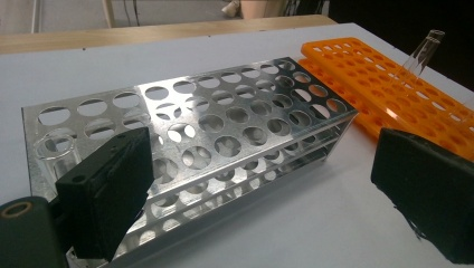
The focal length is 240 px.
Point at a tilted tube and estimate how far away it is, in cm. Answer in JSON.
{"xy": [422, 50], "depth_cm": 27.0}
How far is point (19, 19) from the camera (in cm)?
167.9
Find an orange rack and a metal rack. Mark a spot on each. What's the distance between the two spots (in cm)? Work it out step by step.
Orange rack: at (380, 84), depth ≈ 31.5 cm
Metal rack: at (224, 128), depth ≈ 17.8 cm
Offset across the image ≈ 20.6 cm
Depth offset = 31.5 - 17.8 = 13.7 cm
Distance = sqrt(offset across the image^2 + depth offset^2) = sqrt(20.6^2 + 13.7^2) = 24.7 cm
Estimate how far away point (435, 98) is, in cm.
30.9
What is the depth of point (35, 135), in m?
0.148
